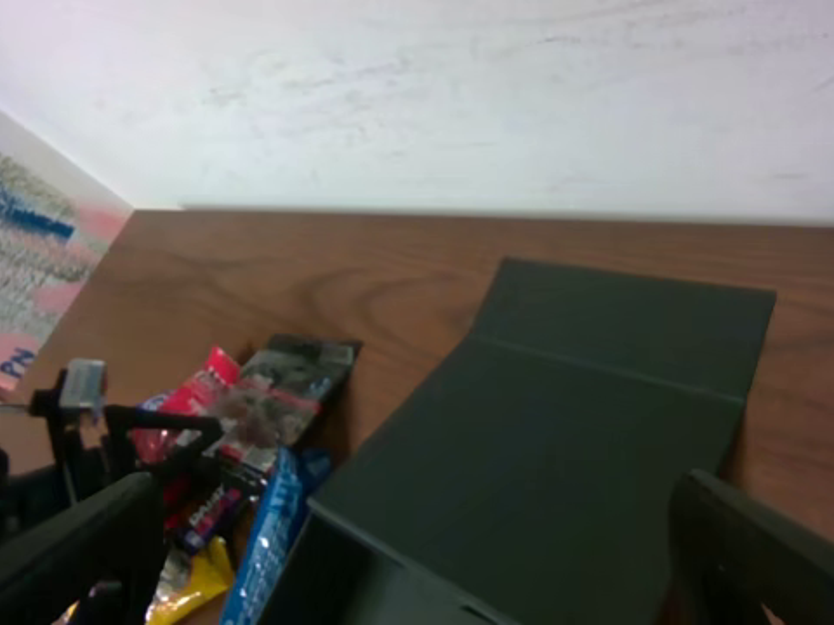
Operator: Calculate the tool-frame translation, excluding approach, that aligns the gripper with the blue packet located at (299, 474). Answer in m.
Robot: The in-plane displacement from the gripper axis to the blue packet located at (299, 474) amounts to 0.085 metres left and 0.223 metres down.
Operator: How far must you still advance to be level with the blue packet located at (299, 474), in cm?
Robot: 26.8 centimetres from the fingertips.
